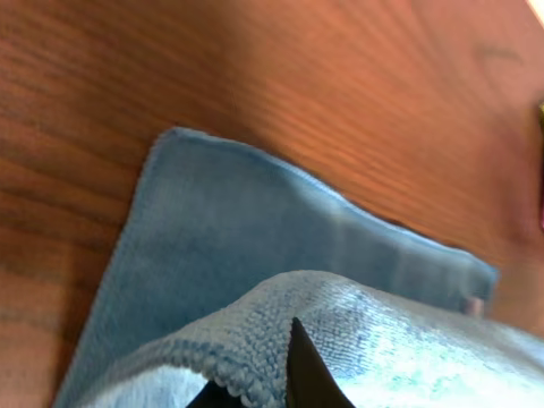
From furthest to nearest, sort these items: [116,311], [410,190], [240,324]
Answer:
1. [410,190]
2. [116,311]
3. [240,324]

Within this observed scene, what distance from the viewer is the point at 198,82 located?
0.502ft

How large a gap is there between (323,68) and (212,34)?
0.221ft

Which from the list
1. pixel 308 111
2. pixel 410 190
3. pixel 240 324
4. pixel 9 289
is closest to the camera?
pixel 240 324

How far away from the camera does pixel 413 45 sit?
0.249m

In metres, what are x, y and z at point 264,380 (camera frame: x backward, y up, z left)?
(-0.067, -0.032, 0.001)

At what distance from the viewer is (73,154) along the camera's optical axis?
0.125 meters

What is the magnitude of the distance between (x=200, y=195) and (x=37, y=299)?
6.9 cm

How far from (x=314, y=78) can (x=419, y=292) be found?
17.0 centimetres

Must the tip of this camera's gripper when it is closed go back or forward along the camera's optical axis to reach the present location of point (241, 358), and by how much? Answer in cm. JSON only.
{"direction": "back", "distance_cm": 2.5}

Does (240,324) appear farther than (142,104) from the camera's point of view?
No

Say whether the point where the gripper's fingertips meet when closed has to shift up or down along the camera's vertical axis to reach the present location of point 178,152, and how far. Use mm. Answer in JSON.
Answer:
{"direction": "up", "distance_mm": 55}

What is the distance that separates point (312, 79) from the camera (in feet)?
0.631

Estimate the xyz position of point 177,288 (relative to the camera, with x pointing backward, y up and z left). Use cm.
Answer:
(-15.0, -3.5, 3.9)

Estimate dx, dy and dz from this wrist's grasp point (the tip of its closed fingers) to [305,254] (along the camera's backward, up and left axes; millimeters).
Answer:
(-99, 7, -19)

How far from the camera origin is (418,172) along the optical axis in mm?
258

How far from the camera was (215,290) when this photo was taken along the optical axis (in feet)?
0.530

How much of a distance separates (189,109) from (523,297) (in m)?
0.415

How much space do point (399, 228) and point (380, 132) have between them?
0.215ft

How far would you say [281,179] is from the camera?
18.2cm

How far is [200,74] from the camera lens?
0.503 feet

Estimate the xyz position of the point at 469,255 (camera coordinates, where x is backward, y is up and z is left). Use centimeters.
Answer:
(-30.8, -4.3, -16.6)

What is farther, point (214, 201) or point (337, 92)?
point (337, 92)

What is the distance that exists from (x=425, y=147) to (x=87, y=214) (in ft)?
0.736

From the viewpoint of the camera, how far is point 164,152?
145 millimetres

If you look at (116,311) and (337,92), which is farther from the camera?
(337,92)

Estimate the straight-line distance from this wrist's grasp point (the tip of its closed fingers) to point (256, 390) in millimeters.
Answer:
30
